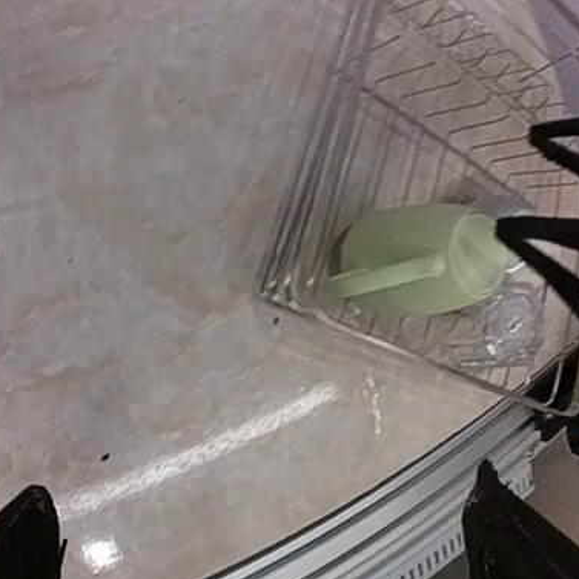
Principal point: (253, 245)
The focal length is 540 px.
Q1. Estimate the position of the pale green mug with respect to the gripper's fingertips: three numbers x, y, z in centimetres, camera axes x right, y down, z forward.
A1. [10.5, -4.2, 23.2]

